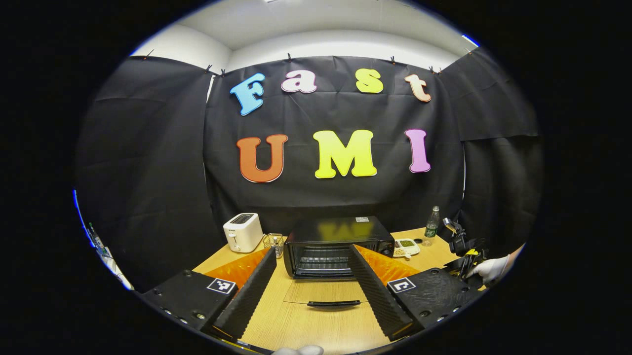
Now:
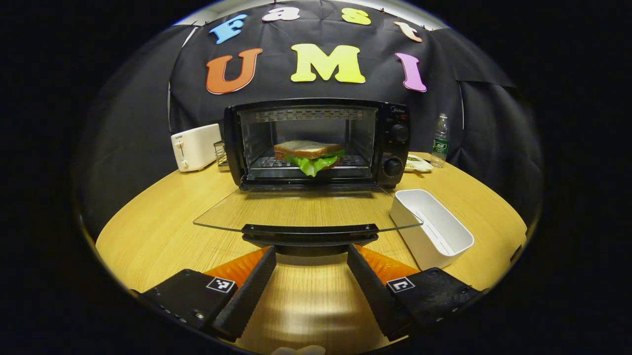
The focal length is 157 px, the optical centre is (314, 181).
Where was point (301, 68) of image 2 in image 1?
[323, 163]
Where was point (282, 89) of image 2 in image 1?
[308, 185]
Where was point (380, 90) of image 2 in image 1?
[389, 180]
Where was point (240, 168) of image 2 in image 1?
[293, 269]
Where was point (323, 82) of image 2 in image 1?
[341, 177]
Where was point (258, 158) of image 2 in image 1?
[300, 257]
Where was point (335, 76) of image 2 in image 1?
[351, 171]
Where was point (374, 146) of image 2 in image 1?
hidden
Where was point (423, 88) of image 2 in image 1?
[427, 168]
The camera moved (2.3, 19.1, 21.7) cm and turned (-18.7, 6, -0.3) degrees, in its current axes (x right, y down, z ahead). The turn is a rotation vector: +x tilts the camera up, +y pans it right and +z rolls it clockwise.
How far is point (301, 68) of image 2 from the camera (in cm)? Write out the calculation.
In image 1: (323, 163)
Lens distortion: too large to triangulate
Depth ≈ 49.1 cm
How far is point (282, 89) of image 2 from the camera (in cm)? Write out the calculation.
In image 1: (308, 185)
Lens distortion: too large to triangulate
Depth ≈ 52.5 cm
